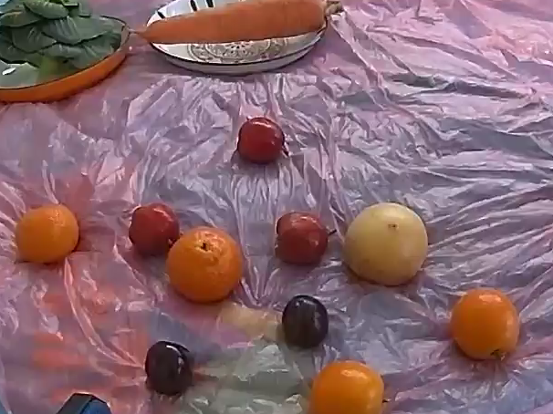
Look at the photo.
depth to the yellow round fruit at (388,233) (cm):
33.3
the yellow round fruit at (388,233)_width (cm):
5.0
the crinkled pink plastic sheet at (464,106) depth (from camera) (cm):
46.4
